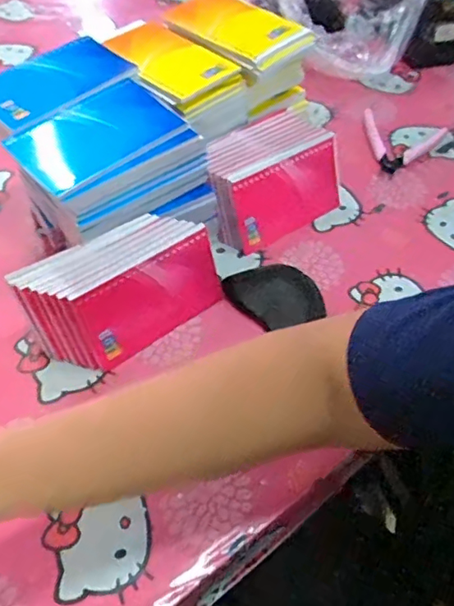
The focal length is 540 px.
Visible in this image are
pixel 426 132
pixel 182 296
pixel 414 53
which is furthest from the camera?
pixel 414 53

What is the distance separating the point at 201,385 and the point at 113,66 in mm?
329

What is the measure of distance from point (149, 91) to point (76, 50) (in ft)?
0.285

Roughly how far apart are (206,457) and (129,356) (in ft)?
0.641

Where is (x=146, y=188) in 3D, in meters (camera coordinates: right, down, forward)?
(-0.068, -0.097, 0.457)

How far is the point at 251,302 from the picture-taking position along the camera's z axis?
501 mm

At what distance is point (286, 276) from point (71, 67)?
0.891 ft

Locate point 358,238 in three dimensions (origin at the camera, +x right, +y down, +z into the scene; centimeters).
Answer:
(13.7, -6.7, 56.6)

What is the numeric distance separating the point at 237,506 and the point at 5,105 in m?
0.375

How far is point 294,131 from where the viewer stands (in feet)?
1.826

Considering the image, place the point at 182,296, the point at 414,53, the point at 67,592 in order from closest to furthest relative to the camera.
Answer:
the point at 67,592, the point at 182,296, the point at 414,53

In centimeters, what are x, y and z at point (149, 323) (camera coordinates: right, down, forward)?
(-6.8, 1.8, 47.5)

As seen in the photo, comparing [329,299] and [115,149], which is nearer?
[115,149]

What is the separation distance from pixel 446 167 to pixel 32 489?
1.861 feet

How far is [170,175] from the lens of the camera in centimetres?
46.5

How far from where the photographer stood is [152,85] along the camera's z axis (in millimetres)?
482

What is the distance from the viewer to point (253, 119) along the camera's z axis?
556 millimetres

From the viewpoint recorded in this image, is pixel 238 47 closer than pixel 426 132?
Yes

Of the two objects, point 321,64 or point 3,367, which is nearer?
point 3,367

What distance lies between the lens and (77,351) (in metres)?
0.461

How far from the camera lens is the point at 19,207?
1.909 ft

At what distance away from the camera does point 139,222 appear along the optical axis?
46.6 centimetres

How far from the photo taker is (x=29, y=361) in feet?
1.551
